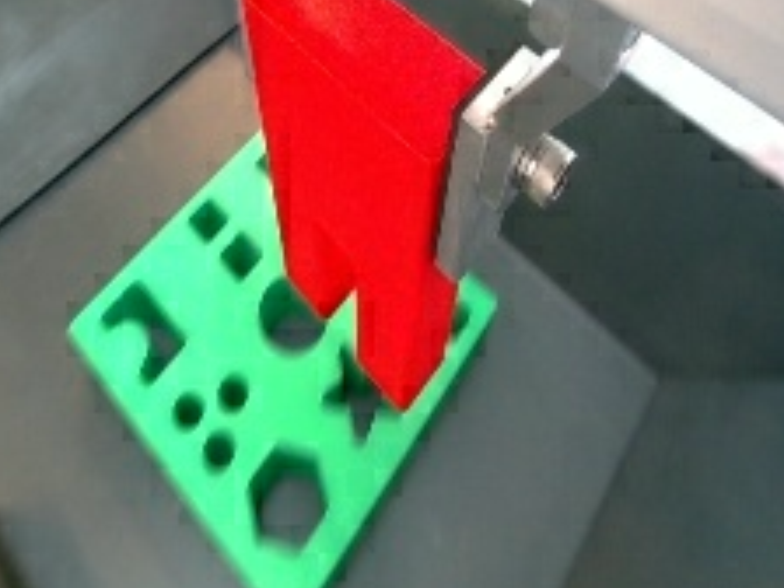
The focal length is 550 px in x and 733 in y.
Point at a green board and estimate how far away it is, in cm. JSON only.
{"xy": [246, 400], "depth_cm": 41.2}
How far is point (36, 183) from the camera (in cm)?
50.7
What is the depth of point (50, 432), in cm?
41.8
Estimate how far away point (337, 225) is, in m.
0.161
